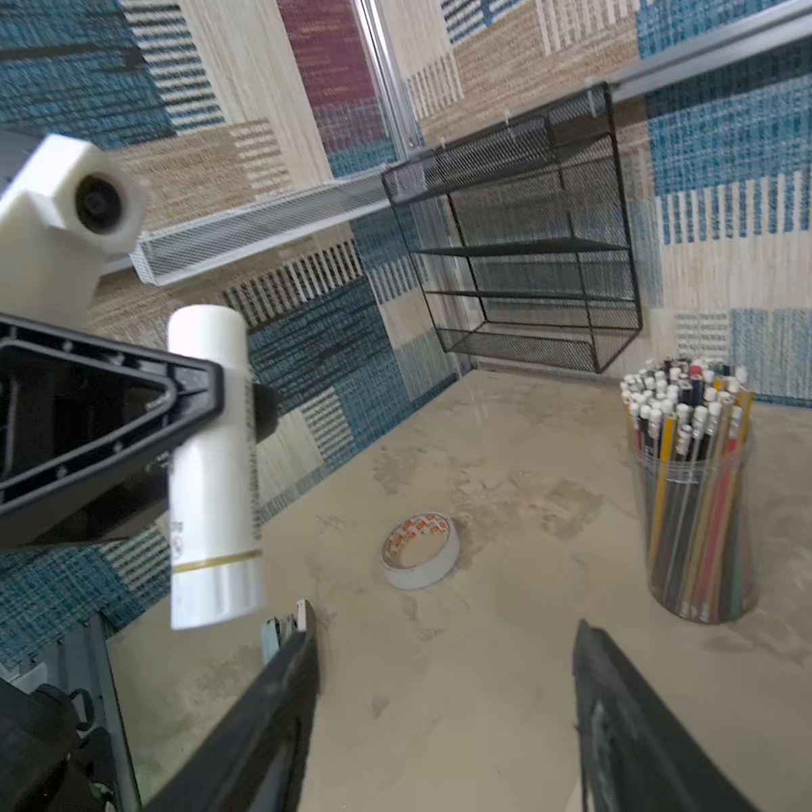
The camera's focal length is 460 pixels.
Q: On which side, left or right, of the fingers is the white tube at 218,565? Reply in plain English.
A: The answer is left.
Q: By how much should the gripper move forward to bring its tips level with the white tube at 218,565? Reply in plain English.
A: That'd be 3.5 centimetres.
